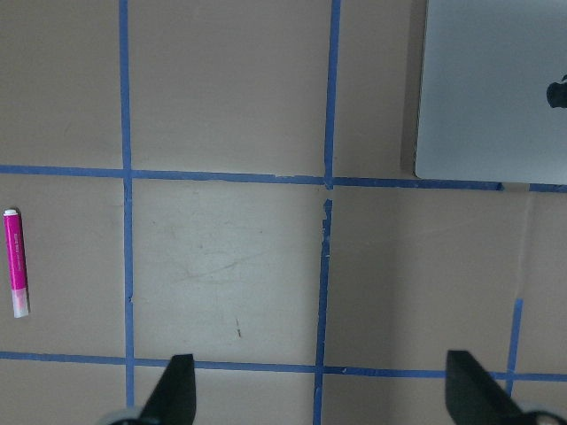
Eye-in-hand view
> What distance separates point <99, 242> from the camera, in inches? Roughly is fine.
20 in
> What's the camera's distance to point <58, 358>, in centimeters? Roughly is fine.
52 cm
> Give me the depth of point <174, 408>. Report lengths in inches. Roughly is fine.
5 in
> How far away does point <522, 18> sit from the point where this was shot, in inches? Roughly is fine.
18 in
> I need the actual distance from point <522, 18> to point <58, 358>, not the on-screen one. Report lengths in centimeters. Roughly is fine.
69 cm
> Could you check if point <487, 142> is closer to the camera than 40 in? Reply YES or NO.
YES
